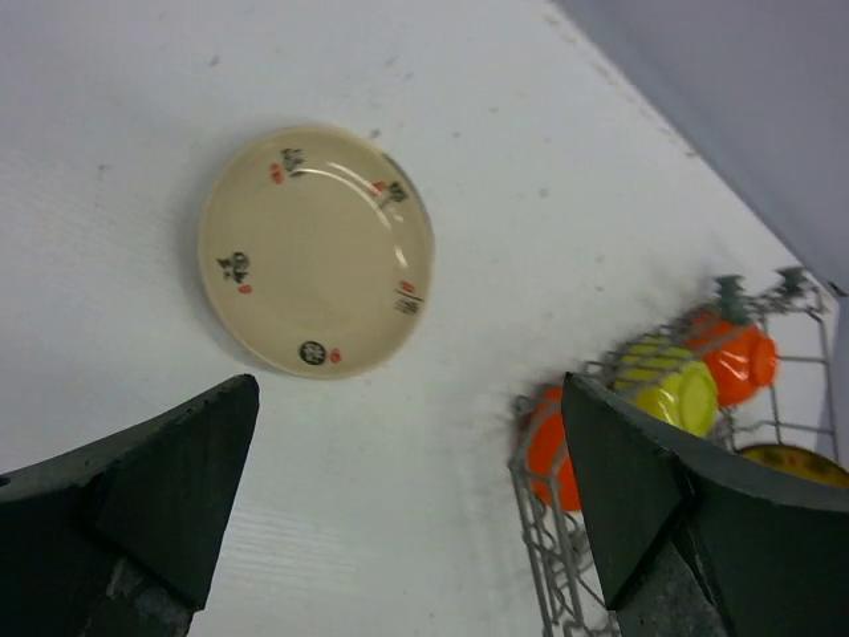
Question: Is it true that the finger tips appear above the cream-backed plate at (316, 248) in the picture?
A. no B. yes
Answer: A

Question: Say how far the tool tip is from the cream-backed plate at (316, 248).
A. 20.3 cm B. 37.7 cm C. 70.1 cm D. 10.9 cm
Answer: A

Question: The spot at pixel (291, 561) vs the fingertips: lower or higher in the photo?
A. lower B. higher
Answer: A

